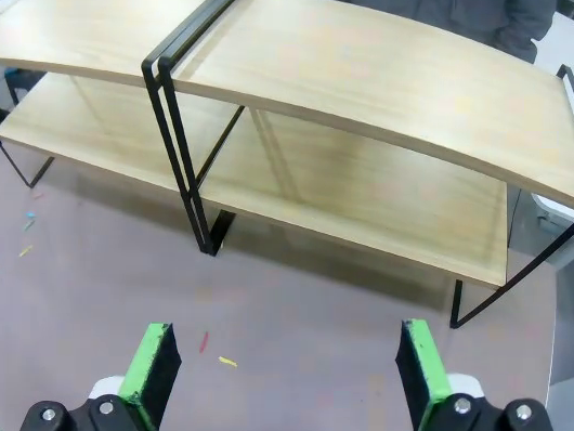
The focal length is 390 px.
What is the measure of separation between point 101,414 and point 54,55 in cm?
40.6

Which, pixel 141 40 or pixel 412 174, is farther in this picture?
pixel 412 174

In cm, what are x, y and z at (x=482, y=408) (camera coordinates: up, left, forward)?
(-5.1, -5.2, 8.6)

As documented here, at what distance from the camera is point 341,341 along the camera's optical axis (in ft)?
1.785

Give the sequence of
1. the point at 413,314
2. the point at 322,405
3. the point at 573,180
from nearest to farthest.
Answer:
the point at 573,180
the point at 322,405
the point at 413,314

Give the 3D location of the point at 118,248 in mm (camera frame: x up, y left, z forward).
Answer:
(-54, 280, 608)

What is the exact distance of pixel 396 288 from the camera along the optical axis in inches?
23.18

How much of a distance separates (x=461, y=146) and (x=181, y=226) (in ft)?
1.551

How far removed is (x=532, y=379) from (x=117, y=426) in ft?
2.135

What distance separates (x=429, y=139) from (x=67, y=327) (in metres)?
0.569

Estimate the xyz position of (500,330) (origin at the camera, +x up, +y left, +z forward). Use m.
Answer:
(-0.186, -0.350, 0.553)

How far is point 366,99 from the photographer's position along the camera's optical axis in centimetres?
31.1

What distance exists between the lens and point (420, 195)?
48.5 cm

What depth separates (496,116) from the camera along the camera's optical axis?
1.029 feet

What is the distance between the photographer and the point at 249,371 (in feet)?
1.696

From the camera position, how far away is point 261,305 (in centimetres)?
56.9

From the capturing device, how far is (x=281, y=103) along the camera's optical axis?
307 mm

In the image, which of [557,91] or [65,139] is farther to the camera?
[65,139]

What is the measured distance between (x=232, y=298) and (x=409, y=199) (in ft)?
0.963

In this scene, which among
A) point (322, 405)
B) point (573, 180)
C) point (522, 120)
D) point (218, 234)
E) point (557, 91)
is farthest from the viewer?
point (218, 234)

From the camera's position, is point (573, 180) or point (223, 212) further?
point (223, 212)

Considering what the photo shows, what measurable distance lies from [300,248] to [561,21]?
5.014 ft

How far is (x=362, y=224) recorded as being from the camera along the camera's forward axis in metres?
0.458
